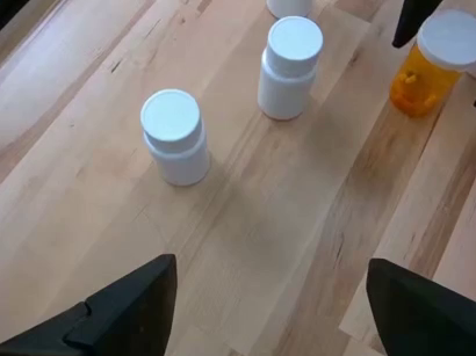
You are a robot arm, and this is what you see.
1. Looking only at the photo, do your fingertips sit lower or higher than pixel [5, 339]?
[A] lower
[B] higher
B
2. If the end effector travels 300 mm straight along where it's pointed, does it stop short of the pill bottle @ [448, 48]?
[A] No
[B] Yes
A
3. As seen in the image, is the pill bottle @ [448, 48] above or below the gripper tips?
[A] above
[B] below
A
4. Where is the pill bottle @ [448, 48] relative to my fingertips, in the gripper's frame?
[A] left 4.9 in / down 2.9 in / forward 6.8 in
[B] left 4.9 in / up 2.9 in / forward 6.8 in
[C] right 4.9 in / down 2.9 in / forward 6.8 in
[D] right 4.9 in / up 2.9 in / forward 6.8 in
D
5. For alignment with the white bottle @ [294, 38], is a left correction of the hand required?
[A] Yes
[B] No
B
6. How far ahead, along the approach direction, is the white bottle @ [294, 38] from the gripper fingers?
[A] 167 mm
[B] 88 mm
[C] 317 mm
A
